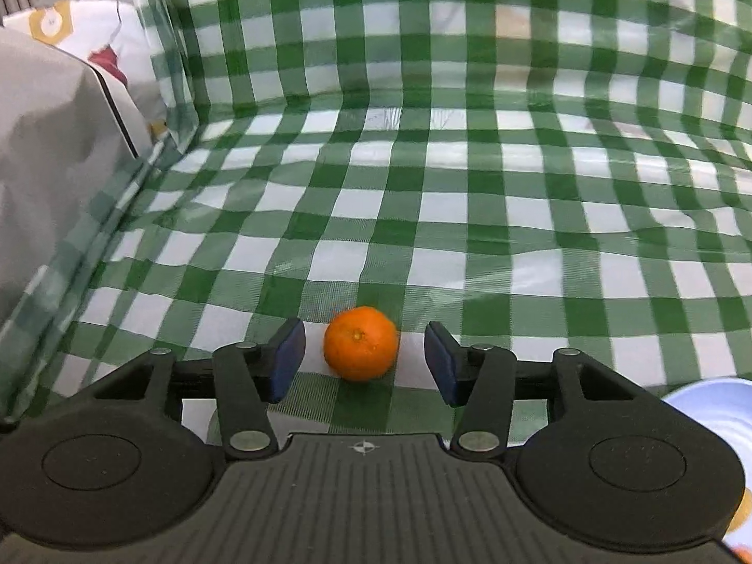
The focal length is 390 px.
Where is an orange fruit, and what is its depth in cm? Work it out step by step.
Location: (361, 340)
Edges: (332, 319), (388, 368)
Span in the image = sqrt((388 - 332)**2 + (368 - 319)**2) = 74 px
True span ~ 3.8 cm
Depth = focal length * true span / span in the image = 390 * 3.8 / 74 = 20.0 cm
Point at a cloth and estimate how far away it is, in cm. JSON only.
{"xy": [499, 115], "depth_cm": 33.9}
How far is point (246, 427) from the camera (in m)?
0.060
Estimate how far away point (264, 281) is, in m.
0.243
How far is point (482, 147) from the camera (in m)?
0.310
